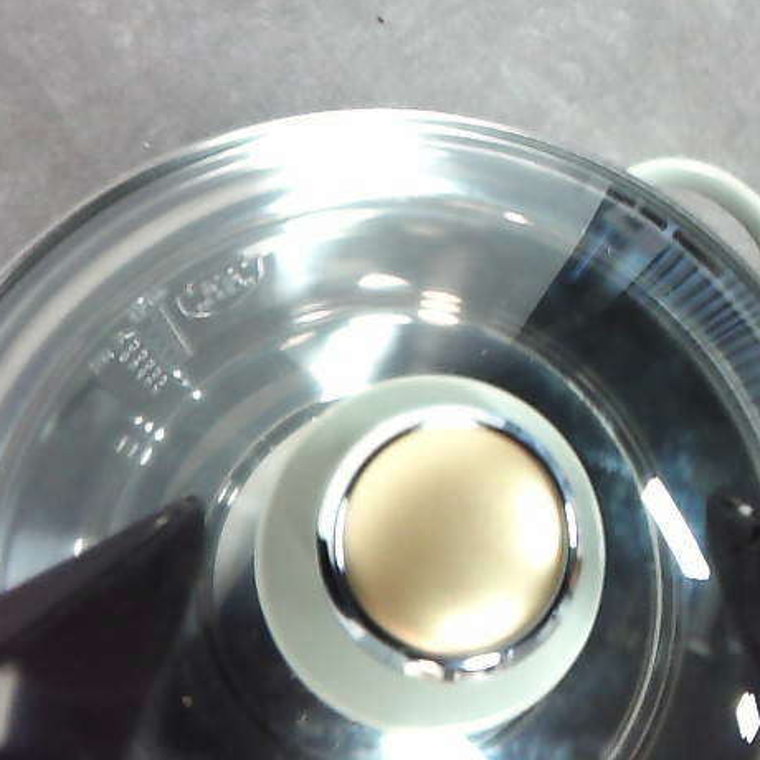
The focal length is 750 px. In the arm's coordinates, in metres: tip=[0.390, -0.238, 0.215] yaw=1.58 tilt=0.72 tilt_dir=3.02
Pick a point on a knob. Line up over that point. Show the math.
Knob: pixel (450, 544)
Where the gripper would land: (459, 548)
Gap right in the picture ~ -0.001 m
Gap up in the picture ~ 0.000 m
Picture right, in the arm's axes = (cos(yaw), sin(yaw)) = (cos(1.58), sin(1.58)) = (-0.009, 1.000)
Picture up, in the arm's axes = (-sin(yaw), cos(yaw)) = (-1.000, -0.009)
Move = gap right * picture right + gap up * picture up = -0.001 * (-0.009, 1.000) + 0.000 * (-1.000, -0.009) = (0.000, -0.001) m
Target = tip + move = (0.390, -0.238) + (0.000, -0.001) = (0.390, -0.239) m
Distance to move = sqrt(0.000**2 + (-0.001)**2) = 0.001 m
Lined up before the move (within 0.02 m)? 0.001 < 0.02, so yes
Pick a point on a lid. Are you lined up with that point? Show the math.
Lid: pixel (412, 233)
Where the gripper would land: (459, 548)
Gap right in the picture ~ -0.006 m
Gap up in the picture ~ 0.098 m
Picture right, in the arm's axes = (cos(yaw), sin(yaw)) = (cos(1.58), sin(1.58)) = (-0.009, 1.000)
Picture up, in the arm's axes = (-sin(yaw), cos(yaw)) = (-1.000, -0.009)
Move = gap right * picture right + gap up * picture up = -0.006 * (-0.009, 1.000) + 0.098 * (-1.000, -0.009) = (-0.098, -0.007) m
Target = tip + move = (0.390, -0.238) + (-0.098, -0.007) = (0.292, -0.245) m
Distance to move = sqrt((-0.098)**2 + (-0.007)**2) = 0.098 m
Lined up (within 0.02 m)? 0.098 >= 0.02, so no
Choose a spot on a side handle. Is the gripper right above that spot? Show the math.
Side handle: pixel (754, 209)
Where the gripper would land: (459, 548)
Gap right in the picture ~ 0.100 m
Gap up in the picture ~ 0.110 m
Picture right, in the arm's axes = (cos(yaw), sin(yaw)) = (cos(1.58), sin(1.58)) = (-0.009, 1.000)
Picture up, in the arm's axes = (-sin(yaw), cos(yaw)) = (-1.000, -0.009)
Move = gap right * picture right + gap up * picture up = 0.100 * (-0.009, 1.000) + 0.110 * (-1.000, -0.009) = (-0.111, 0.099) m
Target = tip + move = (0.390, -0.238) + (-0.111, 0.099) = (0.279, -0.139) m
Distance to move = sqrt((-0.111)**2 + 0.099**2) = 0.149 m
Lined up (within 0.02 m)? 0.149 >= 0.02, so no
